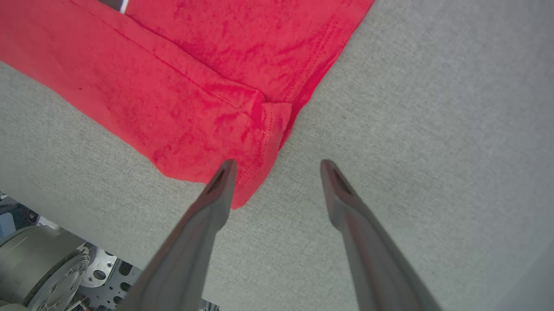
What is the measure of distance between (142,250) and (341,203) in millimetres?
199

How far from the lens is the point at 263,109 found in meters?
0.143

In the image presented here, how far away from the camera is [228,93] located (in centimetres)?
14.7

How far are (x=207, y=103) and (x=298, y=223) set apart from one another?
0.119 metres

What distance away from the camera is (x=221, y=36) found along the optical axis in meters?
0.143

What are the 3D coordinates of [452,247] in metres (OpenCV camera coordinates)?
(0.162, 0.087, 0.185)

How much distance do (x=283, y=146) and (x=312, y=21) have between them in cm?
8.8

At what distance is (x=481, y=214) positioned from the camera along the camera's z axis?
0.179 m

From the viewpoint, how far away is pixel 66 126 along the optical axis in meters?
0.159

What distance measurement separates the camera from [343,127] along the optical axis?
6.25 inches

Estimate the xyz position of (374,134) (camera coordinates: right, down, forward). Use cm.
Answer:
(7.6, -1.3, 16.1)

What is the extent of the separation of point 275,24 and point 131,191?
0.172 meters

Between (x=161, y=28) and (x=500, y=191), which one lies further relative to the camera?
(x=500, y=191)

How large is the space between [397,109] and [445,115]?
40 mm

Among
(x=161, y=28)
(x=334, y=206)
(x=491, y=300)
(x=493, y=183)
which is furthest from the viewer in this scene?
(x=491, y=300)

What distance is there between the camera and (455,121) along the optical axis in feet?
0.530

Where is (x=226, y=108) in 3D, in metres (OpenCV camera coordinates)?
(-0.035, -0.031, 0.149)

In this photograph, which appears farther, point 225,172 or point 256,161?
point 256,161

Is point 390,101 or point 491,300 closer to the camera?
point 390,101

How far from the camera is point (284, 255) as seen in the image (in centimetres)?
18.5

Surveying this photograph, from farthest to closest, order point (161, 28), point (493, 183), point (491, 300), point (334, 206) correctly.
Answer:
point (491, 300)
point (493, 183)
point (161, 28)
point (334, 206)

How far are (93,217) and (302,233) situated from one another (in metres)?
0.188

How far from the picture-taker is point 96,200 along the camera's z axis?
178 mm
